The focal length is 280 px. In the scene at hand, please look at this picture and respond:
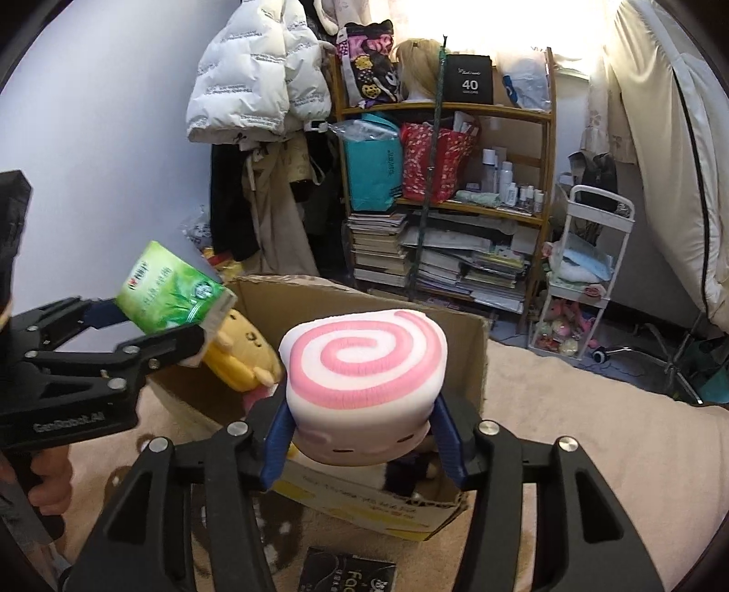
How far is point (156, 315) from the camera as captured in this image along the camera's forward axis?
0.130m

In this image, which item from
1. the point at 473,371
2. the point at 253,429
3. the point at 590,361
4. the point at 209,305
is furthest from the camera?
the point at 590,361

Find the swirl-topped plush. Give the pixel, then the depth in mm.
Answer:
(364, 364), 96 mm

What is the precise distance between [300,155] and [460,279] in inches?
28.62

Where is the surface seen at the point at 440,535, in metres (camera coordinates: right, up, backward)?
(0.058, -0.175, -0.151)

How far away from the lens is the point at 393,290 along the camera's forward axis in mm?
1070

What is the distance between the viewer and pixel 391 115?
0.752 metres

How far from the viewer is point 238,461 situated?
61 mm

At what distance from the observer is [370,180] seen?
82.7cm

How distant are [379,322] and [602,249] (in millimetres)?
994

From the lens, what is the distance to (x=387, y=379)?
9.0 centimetres

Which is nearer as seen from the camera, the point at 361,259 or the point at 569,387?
the point at 569,387

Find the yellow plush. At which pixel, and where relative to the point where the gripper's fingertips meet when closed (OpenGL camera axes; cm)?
(237, 355), offset (-9.5, -0.4, -6.4)

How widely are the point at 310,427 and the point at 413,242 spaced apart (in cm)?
90.7

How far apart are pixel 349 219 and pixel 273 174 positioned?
323 mm

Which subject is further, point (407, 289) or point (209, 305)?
point (407, 289)

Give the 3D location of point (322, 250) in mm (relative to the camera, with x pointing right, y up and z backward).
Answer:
(-169, 218, -1157)

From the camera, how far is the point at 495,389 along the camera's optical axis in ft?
0.861

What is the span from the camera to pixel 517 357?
29.9 centimetres
